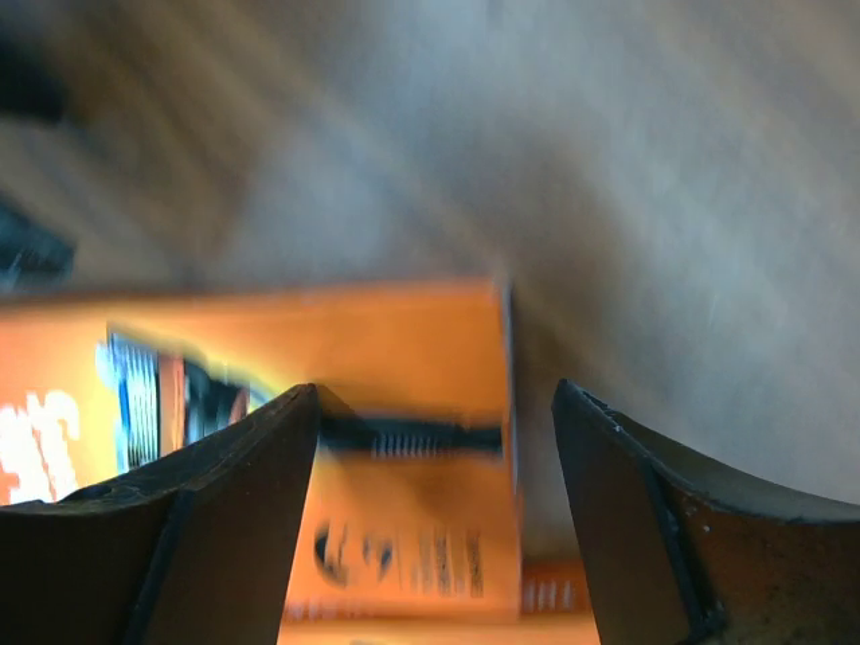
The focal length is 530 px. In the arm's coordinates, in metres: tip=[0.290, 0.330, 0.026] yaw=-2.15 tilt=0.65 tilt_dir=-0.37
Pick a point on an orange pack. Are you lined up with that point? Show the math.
Orange pack: at (112, 383)
Where the gripper would land, going straight down: (435, 394)
Error right in the picture ~ -0.099 m
Error up in the picture ~ 0.000 m
Picture right, in the arm's axes = (cos(yaw), sin(yaw)) = (cos(-2.15), sin(-2.15)) = (-0.547, -0.837)
Picture up, in the arm's axes = (-sin(yaw), cos(yaw)) = (0.837, -0.547)
Move = error right * picture right + error up * picture up = -0.099 * (-0.547, -0.837) + 0.000 * (0.837, -0.547) = (0.054, 0.083) m
Goal = tip + move = (0.290, 0.330) + (0.054, 0.083) = (0.344, 0.413) m
Length of the move = sqrt(0.054**2 + 0.083**2) = 0.099 m
Lined up (within 0.02 m)? 0.099 >= 0.02, so no
